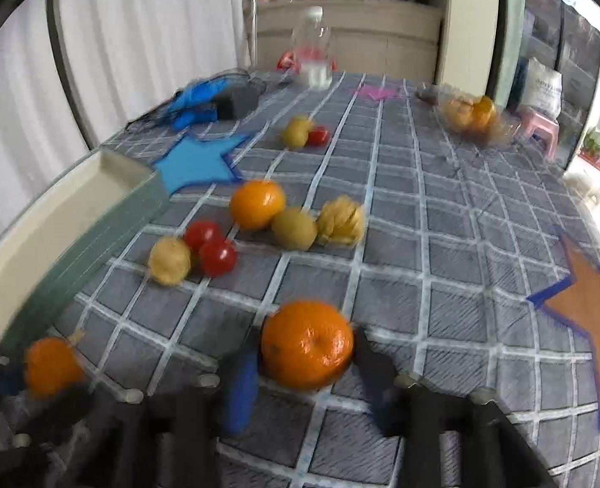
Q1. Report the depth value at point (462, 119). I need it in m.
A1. about 0.256 m

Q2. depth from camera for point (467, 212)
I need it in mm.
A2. about 178 mm

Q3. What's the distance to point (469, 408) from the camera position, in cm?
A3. about 5.6 cm

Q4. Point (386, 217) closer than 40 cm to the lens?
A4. yes

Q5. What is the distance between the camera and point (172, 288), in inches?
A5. about 5.8 in

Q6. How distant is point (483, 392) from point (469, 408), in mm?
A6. about 8 mm

